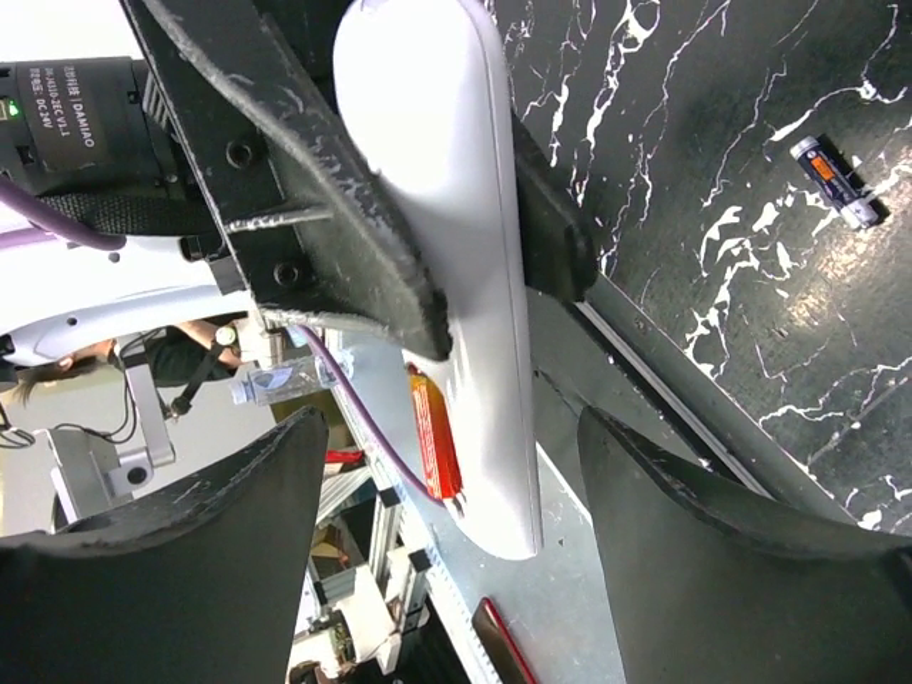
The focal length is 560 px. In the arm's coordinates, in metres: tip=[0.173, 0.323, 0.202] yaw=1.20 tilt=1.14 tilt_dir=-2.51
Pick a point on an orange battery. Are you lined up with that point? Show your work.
Orange battery: at (435, 438)
Where the gripper would land if lowered vertically: (848, 315)
Offset right in the image ≈ 0.010 m (measured parallel to the ground, though from here the point appears left of the landing spot)
Offset up in the image ≈ 0.003 m
Image right, in the arm's axes = (cos(yaw), sin(yaw)) = (cos(1.20), sin(1.20)) = (0.362, 0.932)
Image up, in the arm's axes = (-sin(yaw), cos(yaw)) = (-0.932, 0.362)
Move = offset right × image right + offset up × image up = 0.010 × (0.362, 0.932) + 0.003 × (-0.932, 0.362) = (0.001, 0.010) m
New position = tip + move = (0.173, 0.323) + (0.001, 0.010) = (0.174, 0.333) m
Length of the move = √(0.001² + 0.010²) = 0.010 m
Lined up (within 0.02 m)? 0.010 < 0.02, so yes
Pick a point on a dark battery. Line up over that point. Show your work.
Dark battery: at (808, 153)
Where the gripper would land if lowered vertically: (848, 315)
Offset right in the image ≈ -0.023 m
Offset up in the image ≈ 0.064 m
Image right, in the arm's axes = (cos(yaw), sin(yaw)) = (cos(1.20), sin(1.20)) = (0.362, 0.932)
Image up, in the arm's axes = (-sin(yaw), cos(yaw)) = (-0.932, 0.362)
Move = offset right × image right + offset up × image up = -0.023 × (0.362, 0.932) + 0.064 × (-0.932, 0.362) = (-0.068, 0.002) m
New position = tip + move = (0.173, 0.323) + (-0.068, 0.002) = (0.105, 0.325) m
Length of the move = √((-0.068)² + 0.002²) = 0.068 m
Already lined up (within 0.02 m)? 0.068 ≥ 0.02, so no
